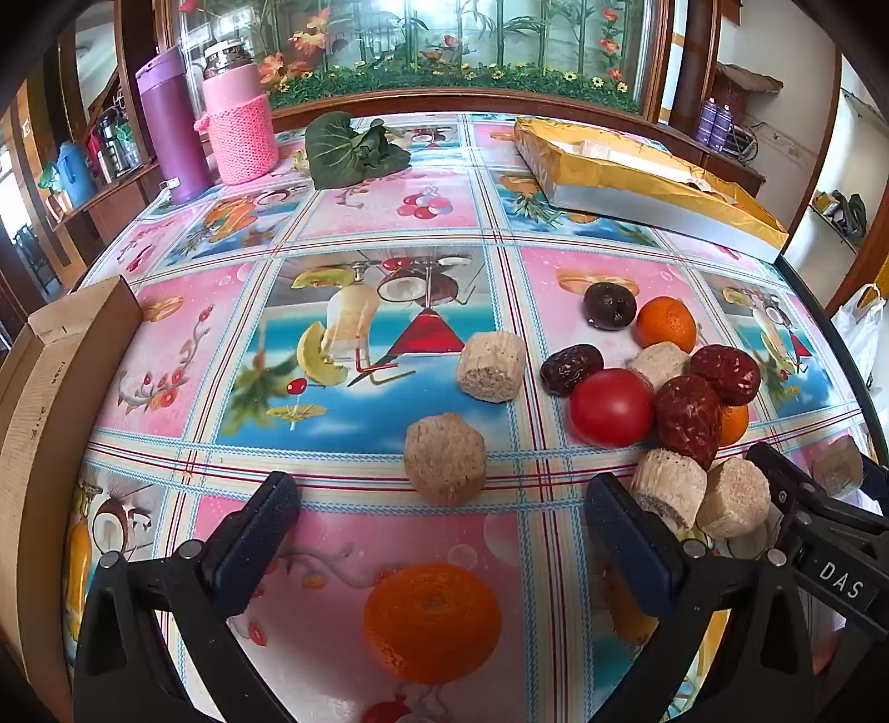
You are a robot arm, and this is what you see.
Does the pink flask fall inside the right half of the frame?
=> No.
Left or right: which direction should I push the pink flask to widen its gap from the photo's centre line?
=> Left.
Would the camera flash's light be weaker by the time it reached the pink flask than at the beige round cake?
=> Yes.
If depth is the z coordinate along the optical axis, pointing away from the lens, is the depth of the red tomato seen at (611,407) higher than that of the pink flask?
=> No.
If the gripper drifted off the dark plum and ended up over the orange mandarin seen at (431,623), which way did it drift, left or right?
=> Left.
If a grayscale depth render shows close things white and distant things black, which would be blacker, the orange mandarin seen at (431,623) or the red tomato seen at (611,407)?
=> The red tomato.
